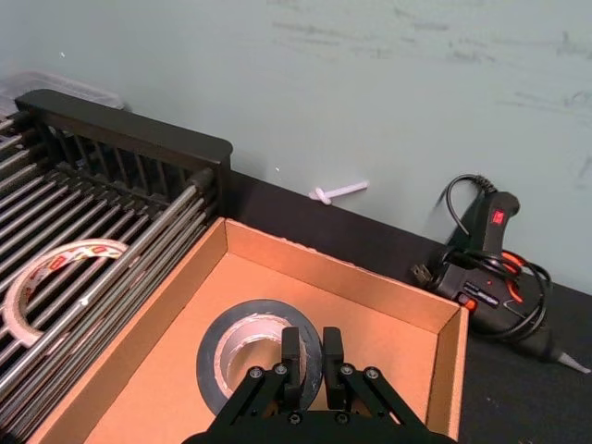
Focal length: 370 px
<question>The roll at (256,352) is how far from the camera? No need to be exact.</question>
<answer>Around 26 cm.</answer>
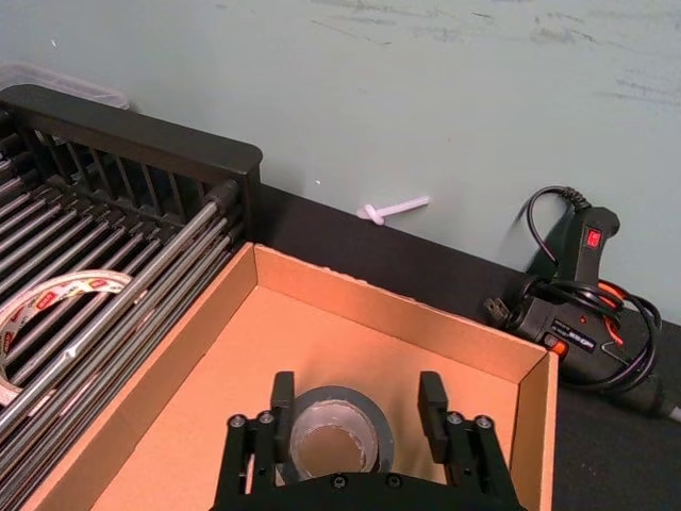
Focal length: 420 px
<question>The roll at (356,402) is how far from the camera? No need to be exact.</question>
<answer>Around 22 cm.</answer>
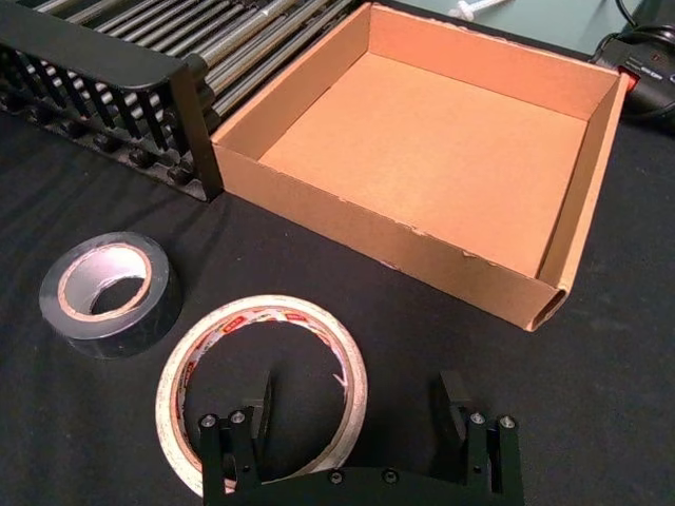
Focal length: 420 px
<question>The brown box at (443,158) is how far from the camera? No need to be exact.</question>
<answer>Around 28 cm.</answer>
